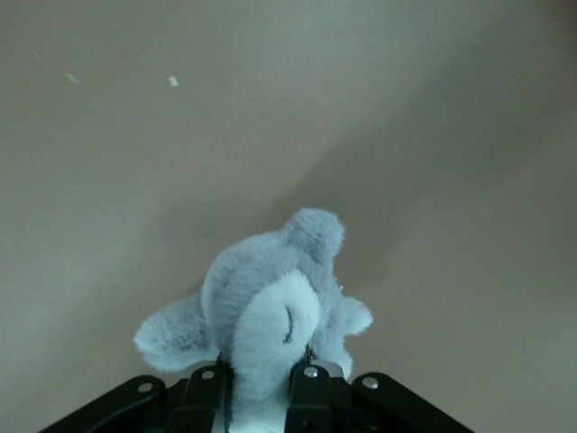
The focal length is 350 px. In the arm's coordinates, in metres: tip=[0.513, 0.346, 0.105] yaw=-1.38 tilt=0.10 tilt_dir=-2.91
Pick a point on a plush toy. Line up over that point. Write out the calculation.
Plush toy: pixel (271, 301)
Spot straight below the gripper: (267, 344)
Gap right in the picture ≈ 0.005 m
Gap up in the picture ≈ 0.035 m
Picture right, in the arm's axes = (cos(yaw), sin(yaw)) = (cos(-1.38), sin(-1.38)) = (0.190, -0.982)
Picture up, in the arm's axes = (-sin(yaw), cos(yaw)) = (0.982, 0.190)
Move = gap right × picture right + gap up × picture up = 0.005 × (0.190, -0.982) + 0.035 × (0.982, 0.190) = (0.035, 0.002) m
Target = tip + move = (0.513, 0.346) + (0.035, 0.002) = (0.548, 0.348) m
Distance to move = √(0.035² + 0.002²) = 0.035 m
Lined up already (within 0.02 m)? 0.035 ≥ 0.02, so no
